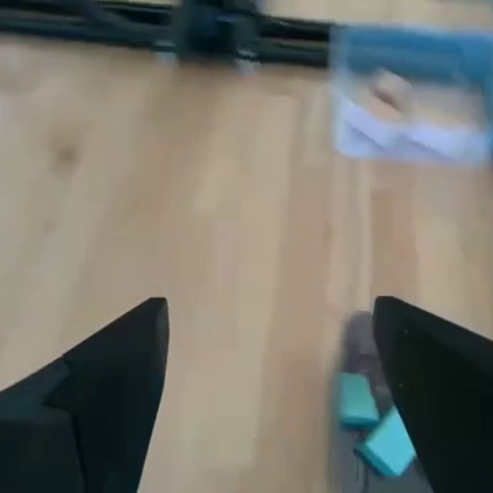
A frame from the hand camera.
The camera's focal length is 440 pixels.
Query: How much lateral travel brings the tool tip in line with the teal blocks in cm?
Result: Should be 9.3 centimeters right.
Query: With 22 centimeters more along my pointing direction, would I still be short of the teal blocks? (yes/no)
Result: No
